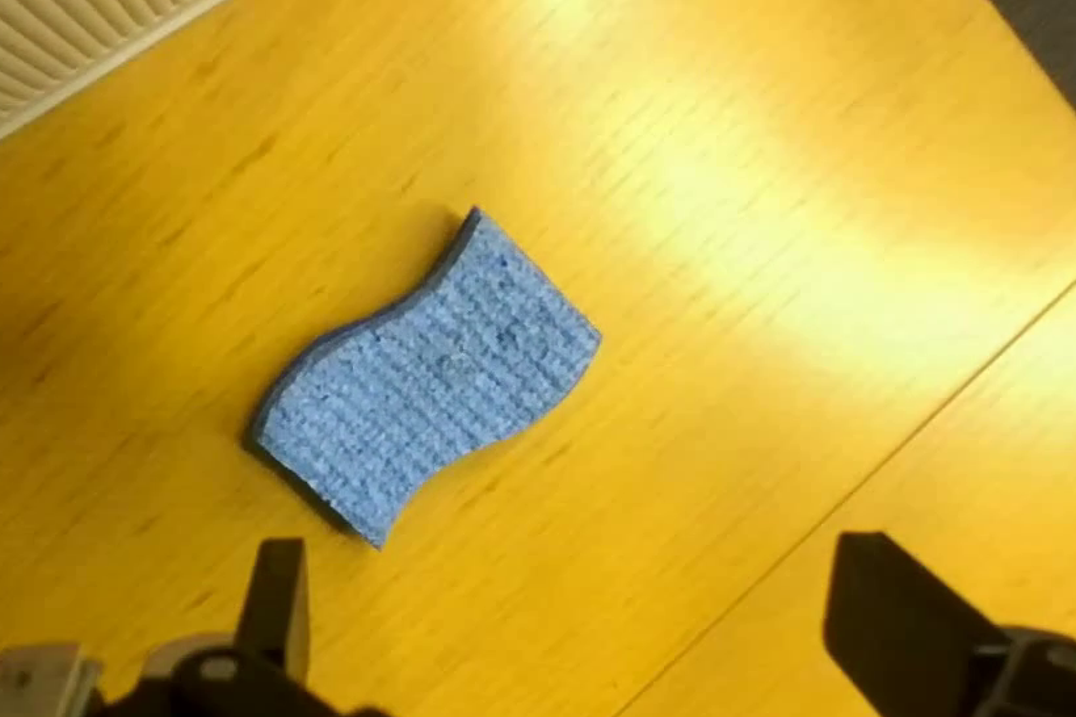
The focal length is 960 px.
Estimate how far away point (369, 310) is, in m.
0.346
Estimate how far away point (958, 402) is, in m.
0.376
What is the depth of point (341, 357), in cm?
33.0
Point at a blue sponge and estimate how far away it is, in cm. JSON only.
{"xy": [438, 374], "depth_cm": 33.7}
